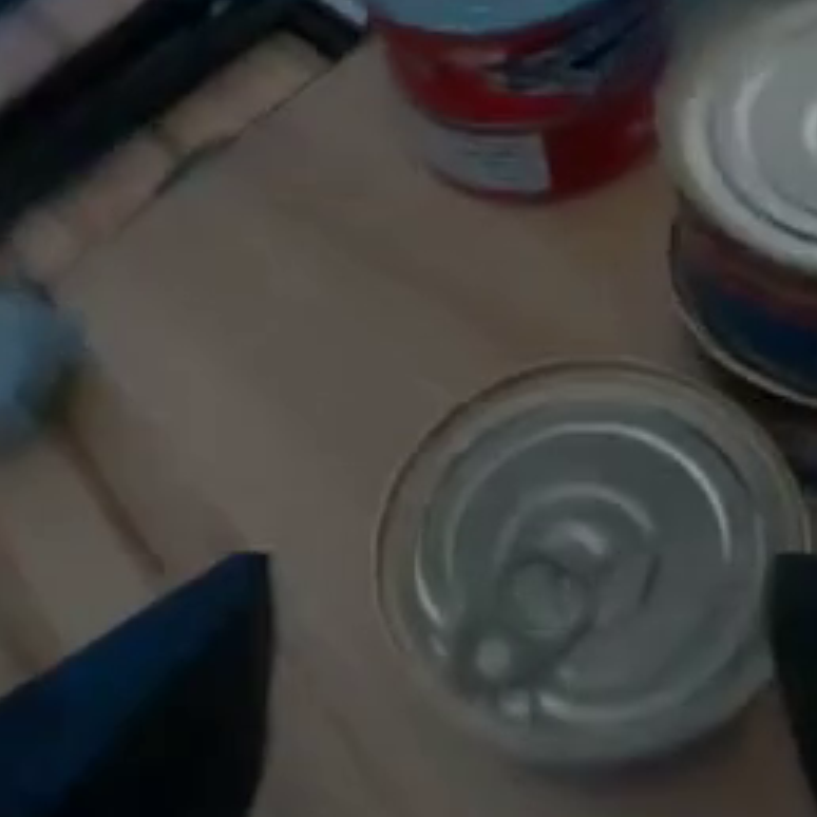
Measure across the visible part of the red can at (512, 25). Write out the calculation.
Actual span ≈ 7.9 cm
Edges: (368, 25), (666, 25)
Apparent span = 666 - 368 = 298 px
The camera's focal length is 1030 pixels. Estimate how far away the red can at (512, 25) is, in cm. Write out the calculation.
Depth = focal length · actual span / apparent span = 1030 · 7.9 / 298 = 27.3 cm
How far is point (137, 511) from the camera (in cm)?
46.6
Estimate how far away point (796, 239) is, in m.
0.180
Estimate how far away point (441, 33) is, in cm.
26.1
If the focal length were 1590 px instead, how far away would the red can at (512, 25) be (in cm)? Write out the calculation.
Depth = focal length · actual span / apparent span = 1590 · 7.9 / 298 = 42.2 cm
